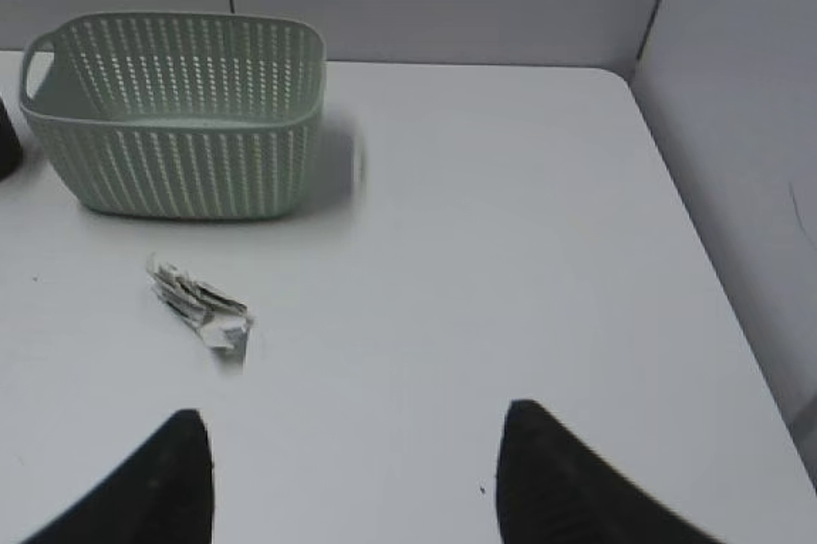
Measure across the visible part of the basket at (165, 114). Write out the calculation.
Actual size ≈ 18.9 cm
Edges: (22, 111), (319, 119)
Size in the image = √((319 − 22)² + (119 − 111)²) = 297 px
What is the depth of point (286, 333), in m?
0.449
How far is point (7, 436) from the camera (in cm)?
39.9
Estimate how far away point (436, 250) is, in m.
0.500
